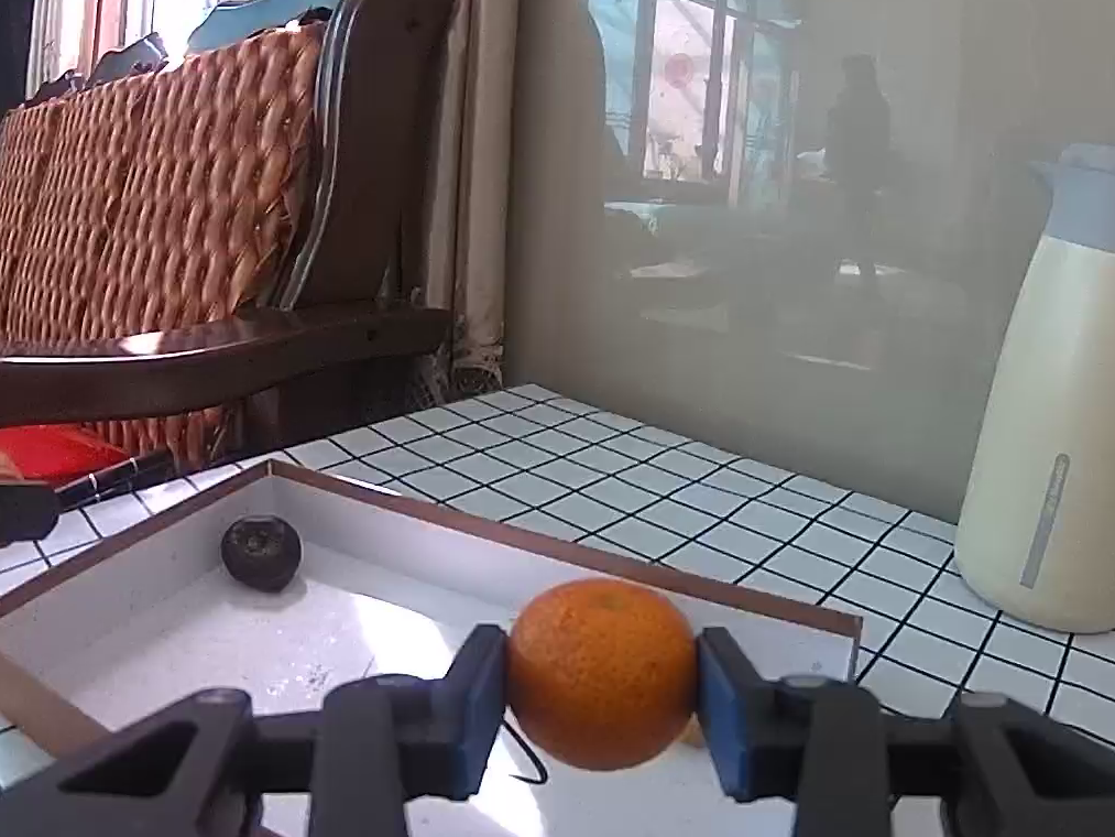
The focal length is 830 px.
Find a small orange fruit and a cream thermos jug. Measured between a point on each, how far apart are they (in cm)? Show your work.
Small orange fruit: at (601, 659), depth ≈ 12.6 cm
Cream thermos jug: at (1084, 441), depth ≈ 37.9 cm
Offset across the image ≈ 25.6 cm
Depth offset = 37.9 - 12.6 = 25.3 cm
Straight-line distance = sqrt(offset across the image^2 + depth offset^2) = sqrt(25.6^2 + 25.3^2) = 36.0 cm
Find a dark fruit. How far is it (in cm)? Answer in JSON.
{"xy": [259, 550], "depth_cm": 38.8}
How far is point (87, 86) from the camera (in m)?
1.21
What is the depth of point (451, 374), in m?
0.80
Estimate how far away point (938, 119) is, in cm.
51.3
